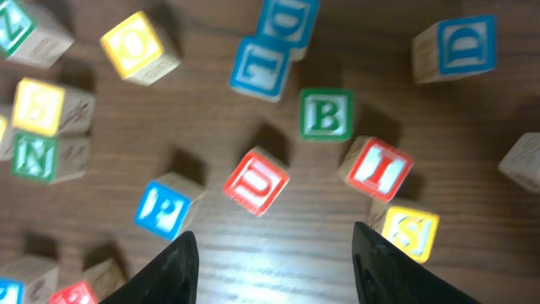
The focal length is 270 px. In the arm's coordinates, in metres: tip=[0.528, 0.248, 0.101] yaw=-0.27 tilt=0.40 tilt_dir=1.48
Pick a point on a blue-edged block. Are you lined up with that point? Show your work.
Blue-edged block: pixel (261, 67)
Where the gripper would land: (276, 203)
Gap right in the picture: about -0.009 m
Gap up in the picture: about 0.082 m
Picture right, in the arm's axes = (cos(yaw), sin(yaw)) = (cos(-0.27), sin(-0.27)) = (0.964, -0.267)
Picture up, in the arm's axes = (-sin(yaw), cos(yaw)) = (0.267, 0.964)
Move = gap right * picture right + gap up * picture up = -0.009 * (0.964, -0.267) + 0.082 * (0.267, 0.964) = (0.013, 0.081) m
New position = tip + move = (0.528, 0.248) + (0.013, 0.081) = (0.541, 0.329) m
Distance to move = sqrt(0.013^2 + 0.081^2) = 0.082 m
Lined up (within 0.02 m)? 0.082 >= 0.02, so no
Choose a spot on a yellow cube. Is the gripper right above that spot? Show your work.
Yellow cube: pixel (53, 110)
Where the gripper would land: (276, 203)
Gap right in the picture: about -0.142 m
Gap up in the picture: about 0.057 m
Picture right, in the arm's axes = (cos(yaw), sin(yaw)) = (cos(-0.27), sin(-0.27)) = (0.964, -0.267)
Picture up, in the arm's axes = (-sin(yaw), cos(yaw)) = (0.267, 0.964)
Move = gap right * picture right + gap up * picture up = -0.142 * (0.964, -0.267) + 0.057 * (0.267, 0.964) = (-0.122, 0.093) m
New position = tip + move = (0.528, 0.248) + (-0.122, 0.093) = (0.406, 0.341) m
Distance to move = sqrt((-0.122)^2 + 0.093^2) = 0.153 m
Lined up (within 0.02 m)? 0.153 >= 0.02, so no
